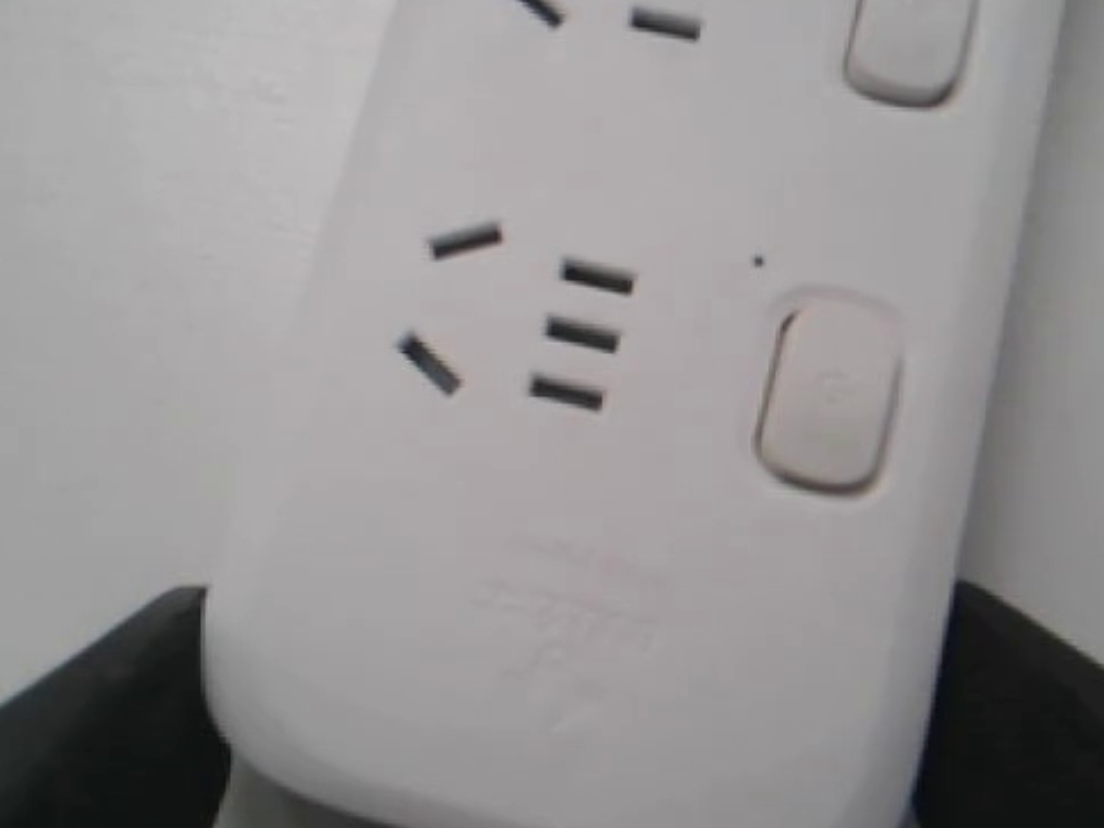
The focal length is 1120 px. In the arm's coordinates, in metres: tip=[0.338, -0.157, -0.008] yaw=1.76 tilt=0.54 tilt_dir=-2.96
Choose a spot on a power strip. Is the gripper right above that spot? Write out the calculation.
Power strip: at (635, 489)
Spot straight below the gripper: (577, 711)
Offset right in the image ≈ 0.005 m
Offset up in the image ≈ 0.021 m
Image right, in the arm's axes = (cos(yaw), sin(yaw)) = (cos(1.76), sin(1.76)) = (-0.188, 0.982)
Image up, in the arm's axes = (-sin(yaw), cos(yaw)) = (-0.982, -0.188)
Move = offset right × image right + offset up × image up = 0.005 × (-0.188, 0.982) + 0.021 × (-0.982, -0.188) = (-0.022, 0.001) m
Target = tip + move = (0.338, -0.157) + (-0.022, 0.001) = (0.316, -0.156) m
Distance to move = √((-0.022)² + 0.001²) = 0.022 m
Lined up (within 0.02 m)? 0.022 ≥ 0.02, so no
